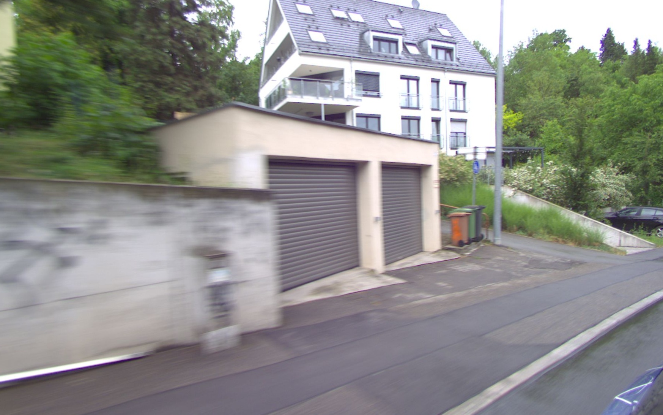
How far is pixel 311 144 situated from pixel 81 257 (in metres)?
3.73

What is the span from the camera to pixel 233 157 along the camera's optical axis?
504 cm

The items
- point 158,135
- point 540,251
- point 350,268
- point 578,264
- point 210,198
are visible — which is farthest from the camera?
point 540,251

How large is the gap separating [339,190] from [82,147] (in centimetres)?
440

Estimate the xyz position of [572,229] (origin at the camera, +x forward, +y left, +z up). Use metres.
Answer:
(13.94, -8.79, -0.77)

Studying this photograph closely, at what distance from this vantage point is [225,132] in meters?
5.11

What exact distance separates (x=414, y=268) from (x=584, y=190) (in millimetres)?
15429

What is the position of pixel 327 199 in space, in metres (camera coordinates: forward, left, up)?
(6.92, 0.08, 0.14)

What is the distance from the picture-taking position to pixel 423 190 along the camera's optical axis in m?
10.3

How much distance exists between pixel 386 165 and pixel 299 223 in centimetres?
330

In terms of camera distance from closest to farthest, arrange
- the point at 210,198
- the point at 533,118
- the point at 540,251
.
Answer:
the point at 210,198 → the point at 540,251 → the point at 533,118

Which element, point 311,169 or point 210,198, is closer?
point 210,198

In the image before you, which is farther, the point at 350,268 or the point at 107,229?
the point at 350,268

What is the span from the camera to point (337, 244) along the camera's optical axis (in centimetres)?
722

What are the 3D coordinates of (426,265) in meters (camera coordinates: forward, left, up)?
(8.86, -2.23, -1.31)

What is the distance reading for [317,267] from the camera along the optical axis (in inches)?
265

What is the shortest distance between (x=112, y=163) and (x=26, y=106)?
15.2 feet

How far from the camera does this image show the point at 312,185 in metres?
6.61

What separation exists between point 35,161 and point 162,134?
69.2 inches

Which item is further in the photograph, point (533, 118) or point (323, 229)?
point (533, 118)

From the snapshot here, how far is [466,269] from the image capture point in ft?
27.9

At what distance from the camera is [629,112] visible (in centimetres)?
3069

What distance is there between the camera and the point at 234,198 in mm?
4048
